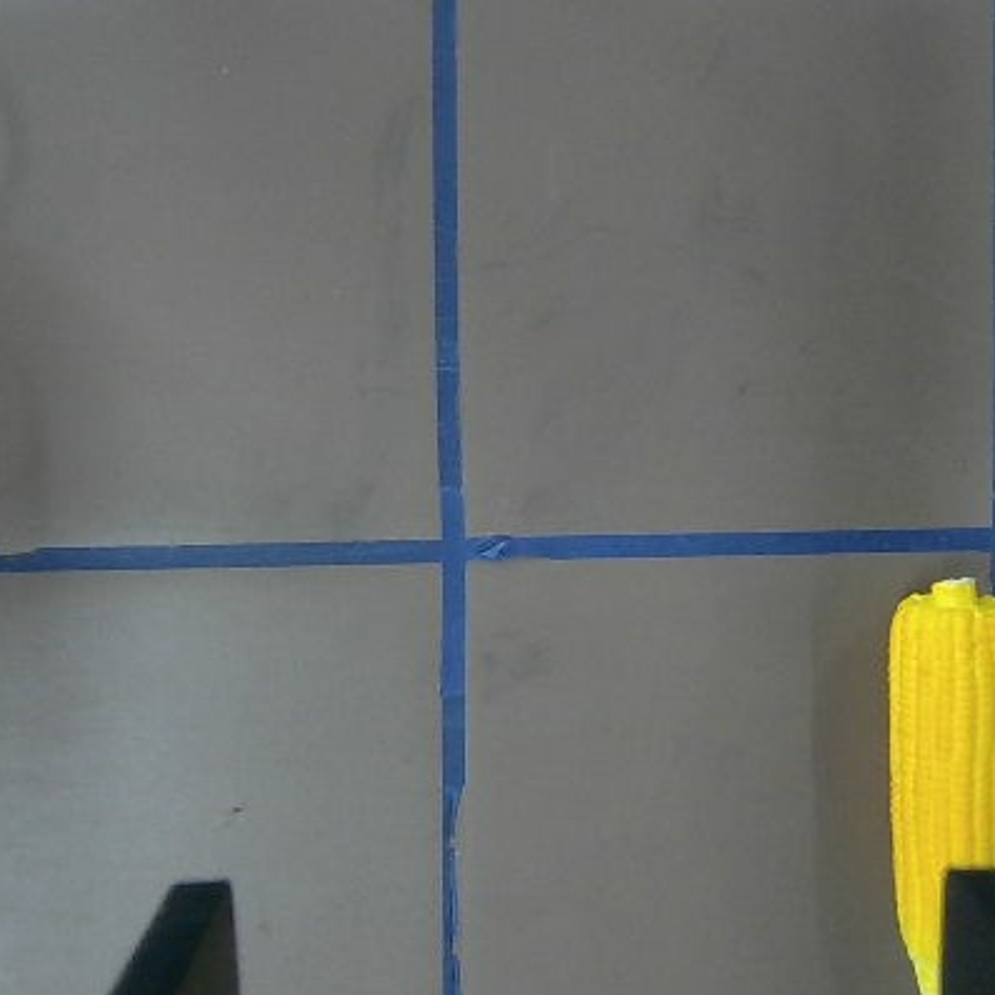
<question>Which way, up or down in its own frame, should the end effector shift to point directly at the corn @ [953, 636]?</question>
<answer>down</answer>
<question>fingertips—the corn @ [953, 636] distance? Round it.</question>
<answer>34 cm</answer>
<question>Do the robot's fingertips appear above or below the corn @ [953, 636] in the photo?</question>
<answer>below</answer>
